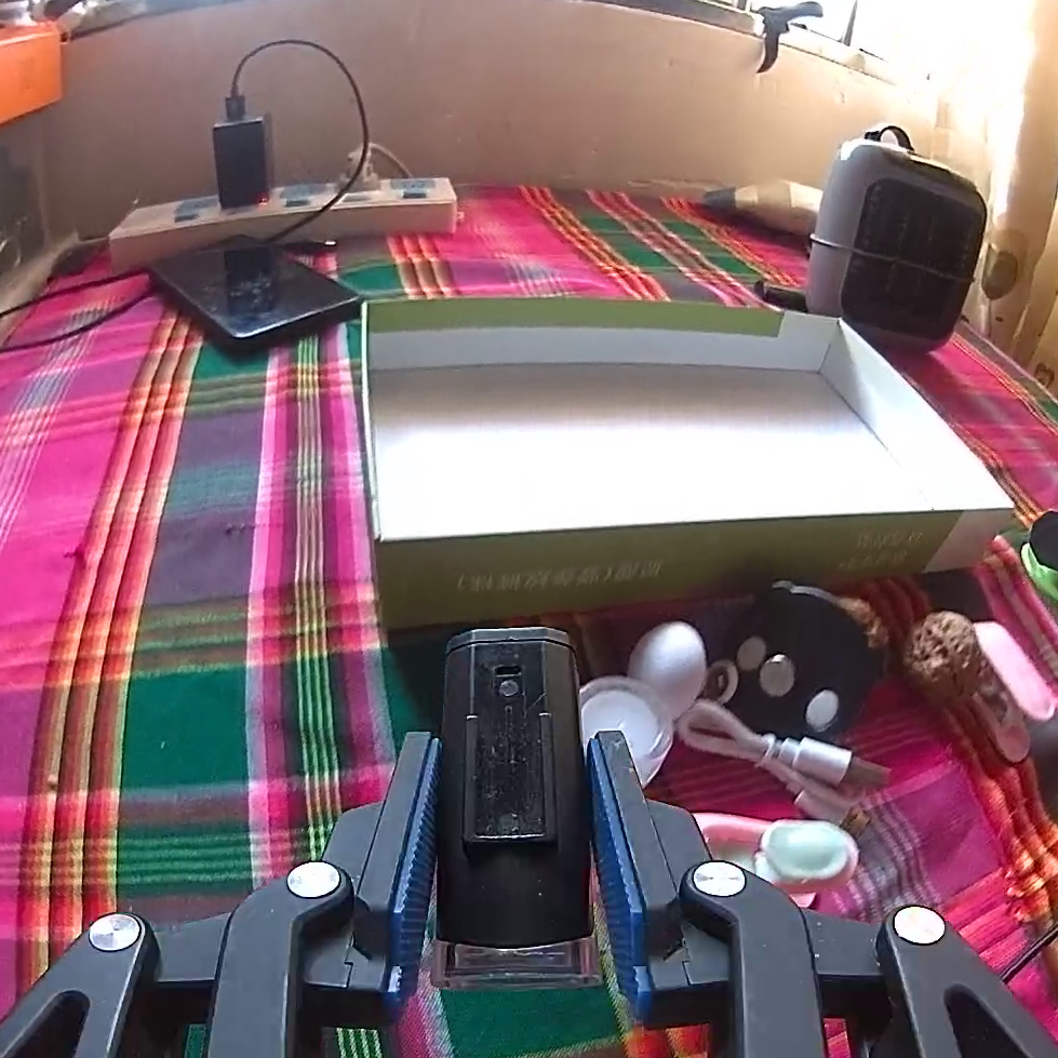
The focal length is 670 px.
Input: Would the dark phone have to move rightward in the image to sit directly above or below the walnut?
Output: Yes
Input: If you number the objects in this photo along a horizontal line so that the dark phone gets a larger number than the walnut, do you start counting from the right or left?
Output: Right
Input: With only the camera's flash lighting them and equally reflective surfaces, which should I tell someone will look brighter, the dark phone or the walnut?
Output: The walnut
